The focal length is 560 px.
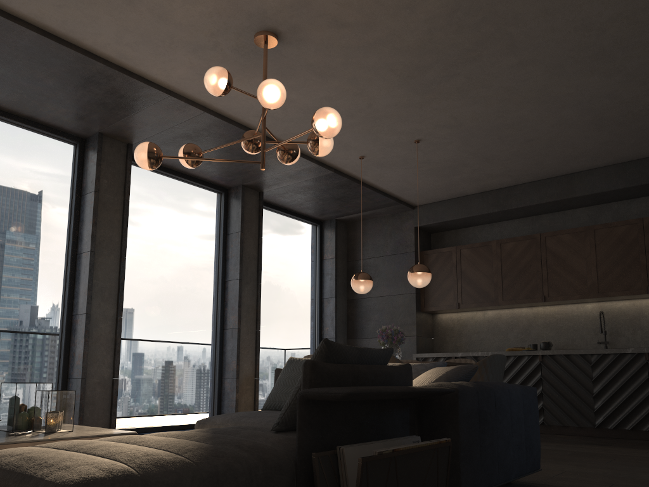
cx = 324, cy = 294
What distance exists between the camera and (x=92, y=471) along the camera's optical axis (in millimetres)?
1594

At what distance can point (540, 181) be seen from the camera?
6905mm

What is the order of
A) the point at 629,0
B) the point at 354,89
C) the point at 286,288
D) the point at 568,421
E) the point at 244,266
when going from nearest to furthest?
1. the point at 629,0
2. the point at 354,89
3. the point at 568,421
4. the point at 244,266
5. the point at 286,288

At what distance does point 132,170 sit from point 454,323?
15.4 ft

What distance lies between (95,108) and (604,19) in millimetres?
4164

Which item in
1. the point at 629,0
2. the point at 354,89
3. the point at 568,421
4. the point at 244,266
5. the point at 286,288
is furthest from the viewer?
the point at 286,288

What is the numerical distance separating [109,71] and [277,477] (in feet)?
12.3

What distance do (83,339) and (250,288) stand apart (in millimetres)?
2268

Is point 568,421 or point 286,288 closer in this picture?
point 568,421

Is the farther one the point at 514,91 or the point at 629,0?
the point at 514,91

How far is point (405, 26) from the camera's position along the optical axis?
393 centimetres

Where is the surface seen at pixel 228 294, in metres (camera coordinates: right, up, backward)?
(-1.19, 0.00, -6.91)

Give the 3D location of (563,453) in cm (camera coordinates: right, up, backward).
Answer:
(203, -135, -476)

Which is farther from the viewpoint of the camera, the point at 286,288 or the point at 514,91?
the point at 286,288

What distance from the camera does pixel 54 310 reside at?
17.5 ft

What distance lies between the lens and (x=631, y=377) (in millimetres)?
5940

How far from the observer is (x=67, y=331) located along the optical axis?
5.37 metres

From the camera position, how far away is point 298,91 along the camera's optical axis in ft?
15.8

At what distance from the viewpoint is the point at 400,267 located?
316 inches

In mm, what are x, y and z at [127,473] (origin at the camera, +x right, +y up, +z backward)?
(-573, -520, -1630)

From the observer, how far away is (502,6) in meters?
3.71

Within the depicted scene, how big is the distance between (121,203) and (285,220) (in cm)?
278

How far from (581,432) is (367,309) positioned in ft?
10.9
